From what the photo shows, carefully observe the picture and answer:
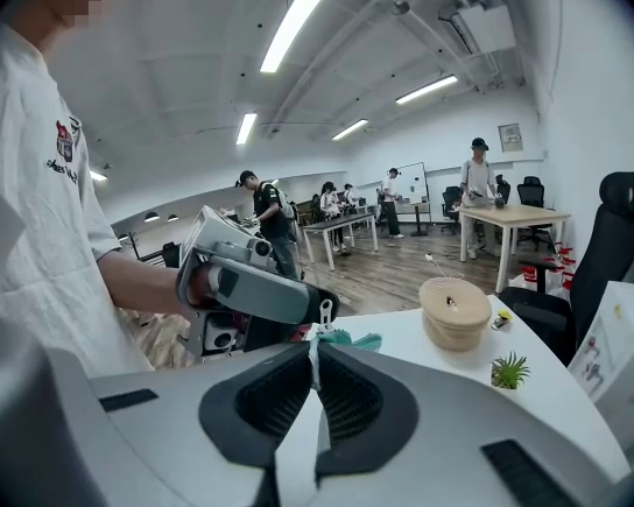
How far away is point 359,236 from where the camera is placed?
4.957 m

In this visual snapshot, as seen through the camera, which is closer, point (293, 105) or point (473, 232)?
point (473, 232)

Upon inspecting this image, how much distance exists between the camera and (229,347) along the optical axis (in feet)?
0.527

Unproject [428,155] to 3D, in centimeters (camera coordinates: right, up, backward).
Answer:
(298.7, 263.2, -390.3)

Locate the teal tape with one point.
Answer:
[347,338]

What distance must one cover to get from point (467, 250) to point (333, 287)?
2232mm

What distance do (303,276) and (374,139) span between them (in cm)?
507.2

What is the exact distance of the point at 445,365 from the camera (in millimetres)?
289

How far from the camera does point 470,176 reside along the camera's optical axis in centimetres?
191.8

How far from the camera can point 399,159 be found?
15.145 feet

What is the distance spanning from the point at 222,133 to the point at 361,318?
5617 millimetres

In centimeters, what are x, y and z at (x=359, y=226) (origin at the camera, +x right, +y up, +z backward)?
(149.8, 94.7, -604.8)

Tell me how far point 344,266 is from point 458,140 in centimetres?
416.1

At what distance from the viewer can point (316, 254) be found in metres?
4.109

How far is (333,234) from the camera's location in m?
4.248

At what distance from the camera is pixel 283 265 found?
8.169 ft

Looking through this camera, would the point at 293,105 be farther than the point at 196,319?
Yes

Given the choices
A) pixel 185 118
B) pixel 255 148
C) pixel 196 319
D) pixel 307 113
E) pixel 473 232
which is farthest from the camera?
pixel 255 148
